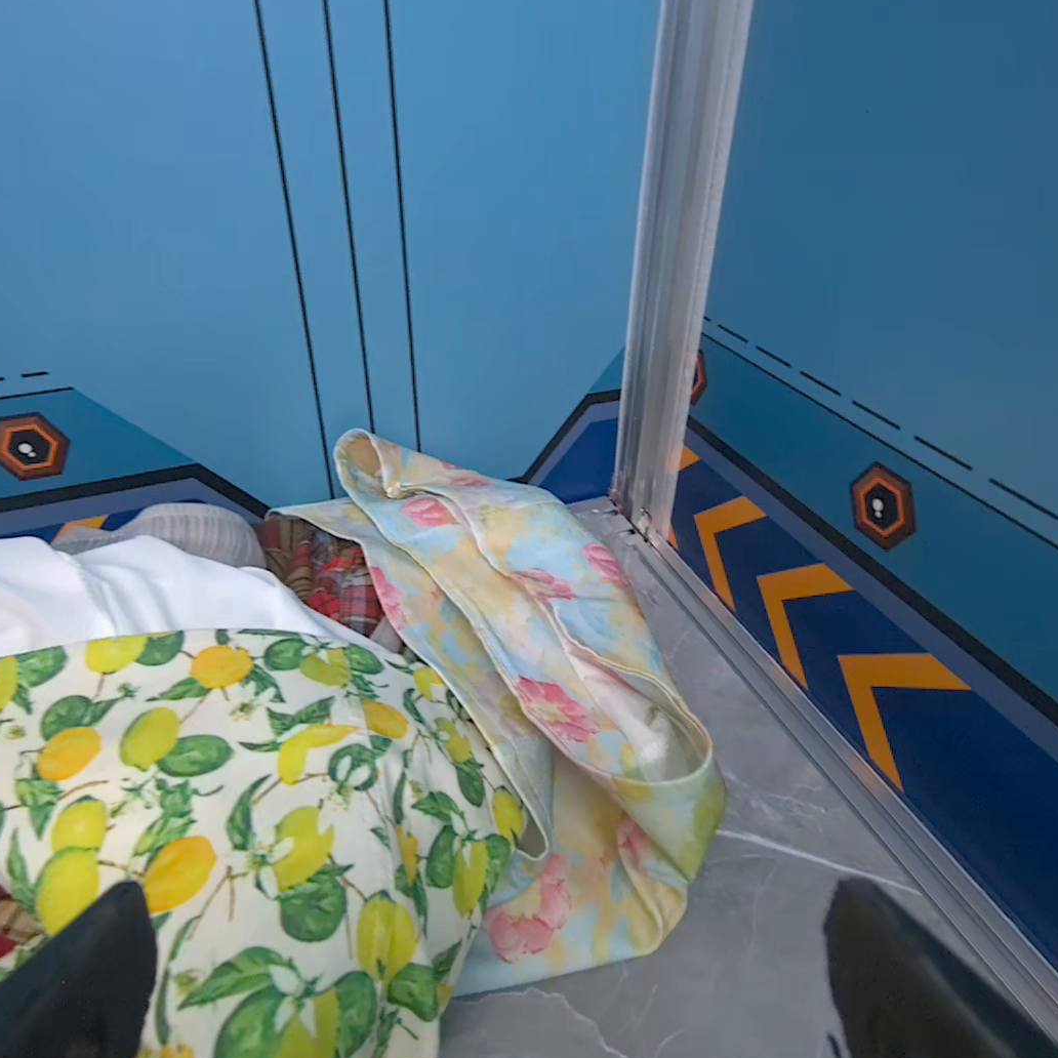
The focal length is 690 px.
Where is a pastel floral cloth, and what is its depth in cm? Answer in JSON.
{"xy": [507, 597], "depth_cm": 38.4}
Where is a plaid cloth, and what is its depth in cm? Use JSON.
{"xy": [317, 562], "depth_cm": 40.6}
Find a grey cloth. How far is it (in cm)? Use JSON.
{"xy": [214, 532], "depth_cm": 37.9}
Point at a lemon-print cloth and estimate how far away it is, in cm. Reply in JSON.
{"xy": [269, 772], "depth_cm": 23.7}
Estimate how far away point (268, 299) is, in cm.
46.1
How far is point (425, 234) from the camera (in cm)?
47.5
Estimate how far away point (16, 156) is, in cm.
38.0
